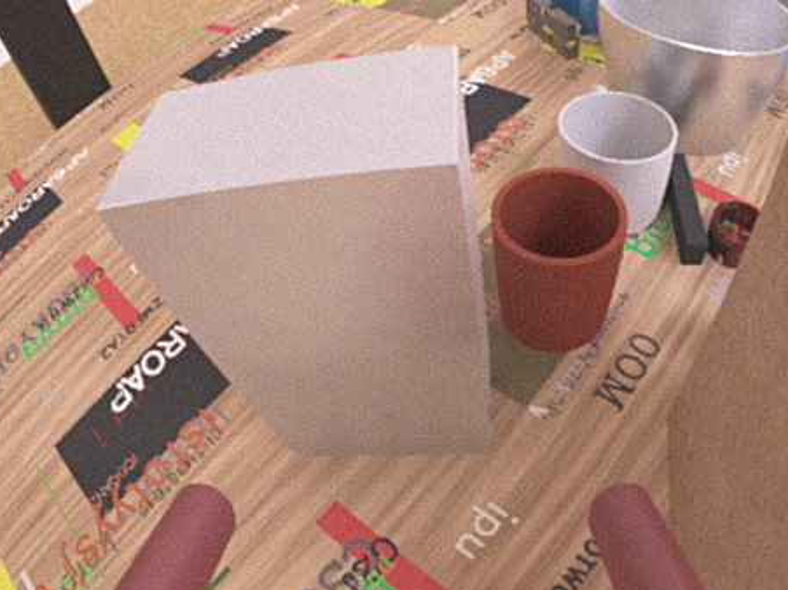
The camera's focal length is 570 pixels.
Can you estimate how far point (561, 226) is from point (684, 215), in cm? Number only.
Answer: 9
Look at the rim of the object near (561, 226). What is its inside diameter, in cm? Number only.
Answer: 6
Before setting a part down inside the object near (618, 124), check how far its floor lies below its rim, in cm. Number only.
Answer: 6
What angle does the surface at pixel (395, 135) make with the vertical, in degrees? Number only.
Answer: 90
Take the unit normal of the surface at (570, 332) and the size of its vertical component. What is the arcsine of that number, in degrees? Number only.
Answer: 3
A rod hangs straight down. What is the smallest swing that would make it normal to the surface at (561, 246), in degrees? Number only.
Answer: 87
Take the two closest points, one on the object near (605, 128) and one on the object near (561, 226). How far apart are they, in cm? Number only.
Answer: 3
